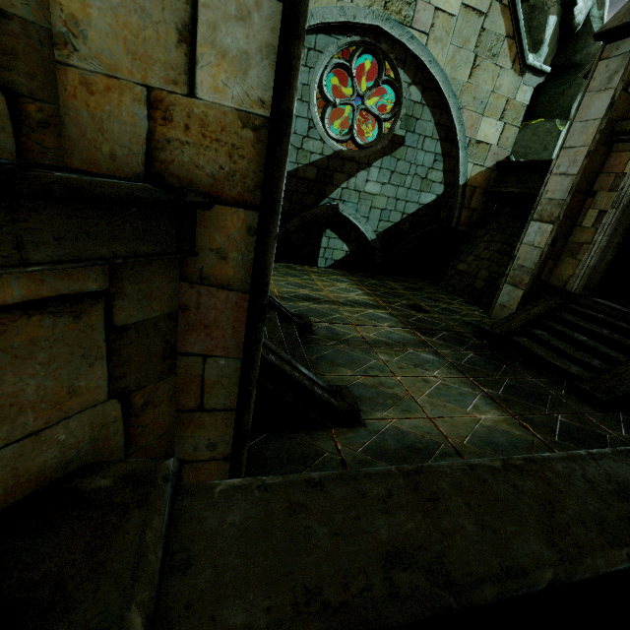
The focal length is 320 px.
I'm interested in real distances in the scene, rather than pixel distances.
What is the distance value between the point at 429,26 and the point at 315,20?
10.9 feet

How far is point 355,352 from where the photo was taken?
540cm

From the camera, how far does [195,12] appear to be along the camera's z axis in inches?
49.3

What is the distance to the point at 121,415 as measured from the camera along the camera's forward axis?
1629mm

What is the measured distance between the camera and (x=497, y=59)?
31.6ft

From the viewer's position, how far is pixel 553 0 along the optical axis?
13.0 metres

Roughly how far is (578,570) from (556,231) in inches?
314

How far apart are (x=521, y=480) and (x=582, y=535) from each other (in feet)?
1.19

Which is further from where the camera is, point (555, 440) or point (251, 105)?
point (555, 440)

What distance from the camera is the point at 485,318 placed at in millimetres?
8859

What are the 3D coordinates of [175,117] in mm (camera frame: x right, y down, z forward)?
(-606, -859, 1371)

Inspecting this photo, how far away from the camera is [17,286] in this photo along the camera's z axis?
1080mm

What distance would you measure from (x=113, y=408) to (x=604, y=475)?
321 cm

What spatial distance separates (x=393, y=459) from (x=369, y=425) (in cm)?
50

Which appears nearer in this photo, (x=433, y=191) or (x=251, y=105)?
(x=251, y=105)

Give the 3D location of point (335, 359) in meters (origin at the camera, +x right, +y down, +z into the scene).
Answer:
(0.32, 0.72, 5.04)

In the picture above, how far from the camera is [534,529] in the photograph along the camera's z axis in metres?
1.73

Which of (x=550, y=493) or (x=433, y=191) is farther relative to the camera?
(x=433, y=191)

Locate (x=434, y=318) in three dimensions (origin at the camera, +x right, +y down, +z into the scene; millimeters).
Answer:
(3036, 87, 7996)

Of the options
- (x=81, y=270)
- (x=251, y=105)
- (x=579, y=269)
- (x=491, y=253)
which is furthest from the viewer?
(x=491, y=253)

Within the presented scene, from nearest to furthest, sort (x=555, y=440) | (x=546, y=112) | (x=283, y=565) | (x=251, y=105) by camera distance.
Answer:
(x=283, y=565)
(x=251, y=105)
(x=555, y=440)
(x=546, y=112)

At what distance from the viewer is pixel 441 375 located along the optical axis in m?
5.23

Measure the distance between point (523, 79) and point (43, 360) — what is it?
14.0 metres
